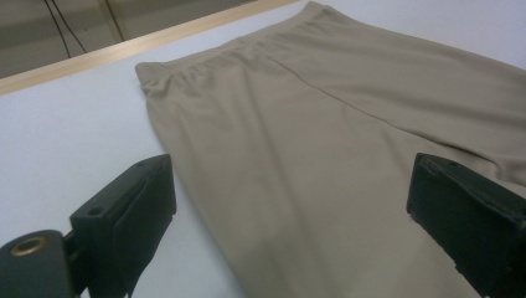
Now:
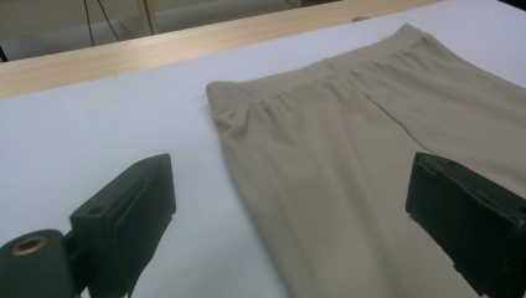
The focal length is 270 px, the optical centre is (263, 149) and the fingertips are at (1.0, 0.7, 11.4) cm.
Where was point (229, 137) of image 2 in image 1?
[151, 99]
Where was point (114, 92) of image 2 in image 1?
[67, 86]
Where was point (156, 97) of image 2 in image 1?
[99, 84]
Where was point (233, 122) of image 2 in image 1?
[155, 88]
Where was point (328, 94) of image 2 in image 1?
[235, 61]
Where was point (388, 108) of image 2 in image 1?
[285, 63]
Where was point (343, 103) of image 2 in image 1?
[248, 65]
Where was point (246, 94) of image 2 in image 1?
[168, 69]
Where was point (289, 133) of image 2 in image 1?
[200, 90]
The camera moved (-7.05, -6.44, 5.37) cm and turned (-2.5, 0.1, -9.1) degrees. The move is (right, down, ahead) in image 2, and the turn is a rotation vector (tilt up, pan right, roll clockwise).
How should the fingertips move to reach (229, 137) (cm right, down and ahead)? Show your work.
Match in image 1: (151, 99)
Lens distortion: small
With the camera's turn undone = (151, 99) rotated by (2.5, -0.1, 9.1) degrees = (160, 69)
Shift in x = 160 - 229 = -69 px
Pixels from centre = 160 - 263 = -103 px
Depth = (focal length · move right - pixels from centre · move ahead) / shift = (270 · (-7.05) - (-103) · 5.37) / (-69) = (-1903.5 - (-553.11)) / (-69) = -1350.39 / (-69) = 19.6 cm
Right of the camera = (x - centre x) · depth / focal length = (229 - 263) · 19.6 / 270 = -2.5 cm
Down from the camera = (y - centre y) · depth / focal length = (137 - 149) · 19.6 / 270 = -0.9 cm
From the fingertips = (right, down, depth) - fingertips = (-2.5, -0.9, 19.6) - (1.0, 0.7, 11.4) = (-3.5, -1.6, 8.2) cm
Is that point where the fingertips would close? no
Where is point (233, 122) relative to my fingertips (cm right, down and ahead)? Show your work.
Match in image 1: (155, 88)
Lens distortion: small
With the camera's turn undone = (155, 88) rotated by (2.5, -0.1, 9.1) degrees = (165, 59)
Shift in x = 165 - 233 = -68 px
Pixels from centre = 165 - 263 = -98 px
Depth = (focal length · move right - pixels from centre · move ahead) / shift = (270 · (-7.05) - (-98) · 5.37) / (-68) = (-1903.5 - (-526.26)) / (-68) = -1377.24 / (-68) = 20.3 cm
Right of the camera = (x - centre x) · depth / focal length = (233 - 263) · 20.3 / 270 = -2.3 cm
Down from the camera = (y - centre y) · depth / focal length = (122 - 149) · 20.3 / 270 = -2.0 cm
From the fingertips = (right, down, depth) - fingertips = (-2.3, -2.0, 20.3) - (1.0, 0.7, 11.4) = (-3.3, -2.7, 8.9) cm
Is that point where the fingertips would close? no
